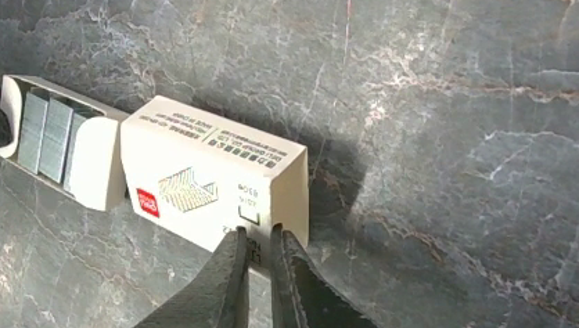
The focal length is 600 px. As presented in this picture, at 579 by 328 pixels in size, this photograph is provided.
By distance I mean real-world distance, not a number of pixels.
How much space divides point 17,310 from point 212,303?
6.96 inches

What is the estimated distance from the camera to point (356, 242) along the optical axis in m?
0.15

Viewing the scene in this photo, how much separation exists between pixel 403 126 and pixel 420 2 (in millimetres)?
29

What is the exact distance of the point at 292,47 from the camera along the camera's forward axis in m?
0.16

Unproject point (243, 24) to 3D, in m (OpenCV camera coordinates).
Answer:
(-0.013, -0.039, 0.167)

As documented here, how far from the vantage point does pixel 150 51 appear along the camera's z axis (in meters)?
0.19

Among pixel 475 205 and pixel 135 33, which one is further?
pixel 135 33

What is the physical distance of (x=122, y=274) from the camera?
20.1 cm

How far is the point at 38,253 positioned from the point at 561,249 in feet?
0.61

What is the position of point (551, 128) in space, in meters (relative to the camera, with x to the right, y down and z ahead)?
(0.054, -0.007, 0.126)

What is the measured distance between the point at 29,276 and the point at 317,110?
0.477 ft

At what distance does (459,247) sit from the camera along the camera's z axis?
13.8 centimetres

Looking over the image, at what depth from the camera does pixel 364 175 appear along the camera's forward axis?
0.15 meters

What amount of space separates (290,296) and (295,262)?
0.056 ft

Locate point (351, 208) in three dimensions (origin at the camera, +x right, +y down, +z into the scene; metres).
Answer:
(0.015, 0.011, 0.152)

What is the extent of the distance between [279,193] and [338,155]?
21 millimetres

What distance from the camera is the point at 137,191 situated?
167 mm

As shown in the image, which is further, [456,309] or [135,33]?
[135,33]

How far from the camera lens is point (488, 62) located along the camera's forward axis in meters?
0.13

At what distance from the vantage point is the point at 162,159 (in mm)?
158

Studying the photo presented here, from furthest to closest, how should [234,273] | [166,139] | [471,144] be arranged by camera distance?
[166,139], [471,144], [234,273]

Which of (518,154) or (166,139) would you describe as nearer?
(518,154)

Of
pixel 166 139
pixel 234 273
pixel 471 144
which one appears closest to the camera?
pixel 234 273
